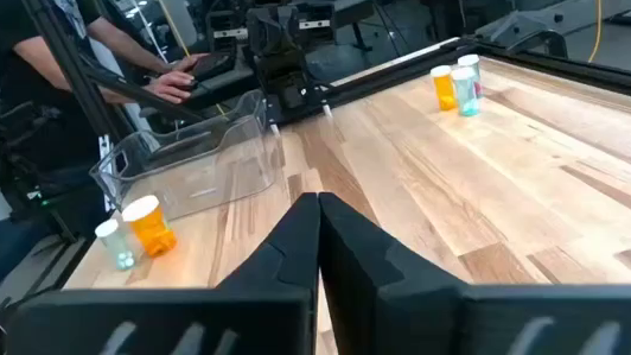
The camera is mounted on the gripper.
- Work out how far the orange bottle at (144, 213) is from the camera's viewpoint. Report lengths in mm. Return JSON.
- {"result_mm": 452}
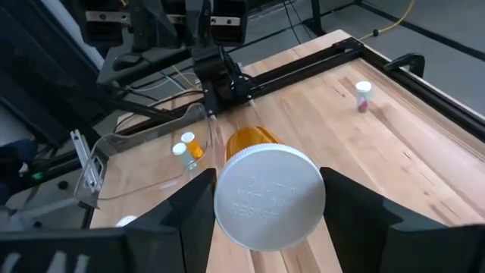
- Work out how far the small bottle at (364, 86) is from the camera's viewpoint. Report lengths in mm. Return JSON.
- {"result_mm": 482}
